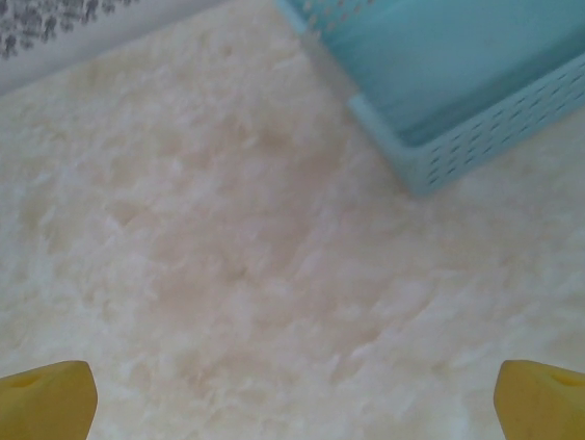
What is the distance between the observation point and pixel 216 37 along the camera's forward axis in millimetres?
469

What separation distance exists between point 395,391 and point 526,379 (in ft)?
0.684

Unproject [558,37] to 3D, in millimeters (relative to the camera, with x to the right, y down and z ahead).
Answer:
(219, -150, 335)

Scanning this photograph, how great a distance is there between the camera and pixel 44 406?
0.076 metres

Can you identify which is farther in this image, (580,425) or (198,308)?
(198,308)

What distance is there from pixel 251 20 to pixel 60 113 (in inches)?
10.24

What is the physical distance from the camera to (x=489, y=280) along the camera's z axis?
0.282m

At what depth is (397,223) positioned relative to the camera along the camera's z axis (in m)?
0.319

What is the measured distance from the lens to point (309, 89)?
1.303 feet

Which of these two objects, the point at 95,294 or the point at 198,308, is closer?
the point at 198,308

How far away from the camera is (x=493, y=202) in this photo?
302 millimetres

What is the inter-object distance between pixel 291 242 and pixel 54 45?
1.374 ft

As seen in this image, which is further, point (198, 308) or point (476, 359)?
point (198, 308)

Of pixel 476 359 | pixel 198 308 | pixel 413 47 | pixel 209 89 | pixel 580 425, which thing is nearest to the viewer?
pixel 580 425

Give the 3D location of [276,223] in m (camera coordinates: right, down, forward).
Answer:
(-0.013, 0.003, 0.351)

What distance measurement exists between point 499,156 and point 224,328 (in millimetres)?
254

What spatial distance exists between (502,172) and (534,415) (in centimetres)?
26.6

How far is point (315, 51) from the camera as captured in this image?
0.303 metres

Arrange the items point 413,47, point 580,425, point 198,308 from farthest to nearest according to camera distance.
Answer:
point 413,47 → point 198,308 → point 580,425

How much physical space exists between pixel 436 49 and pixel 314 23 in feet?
0.372

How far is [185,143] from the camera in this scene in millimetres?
419

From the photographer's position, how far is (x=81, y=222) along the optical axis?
1.377ft

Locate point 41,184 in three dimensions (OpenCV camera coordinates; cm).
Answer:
(-28.5, -4.0, 46.1)
